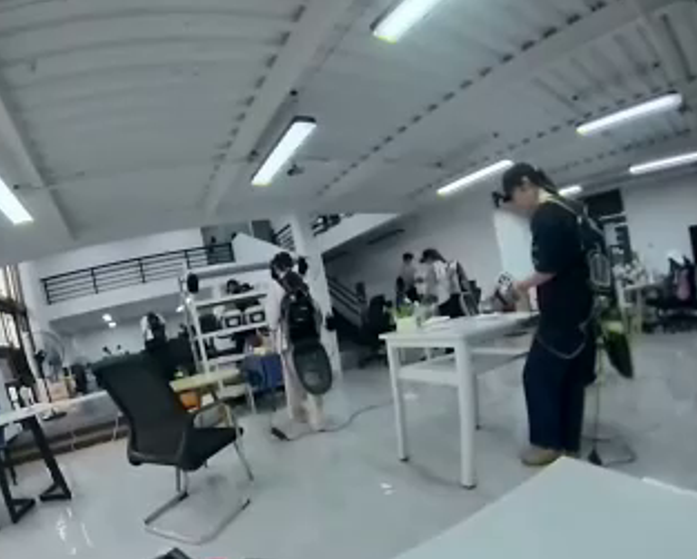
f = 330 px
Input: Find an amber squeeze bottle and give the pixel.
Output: This photo doesn't show any amber squeeze bottle.
Input: Tell me the distance from the camera to the office chair located at (172, 433). (in feet)
Output: Roughly 4.2 feet.
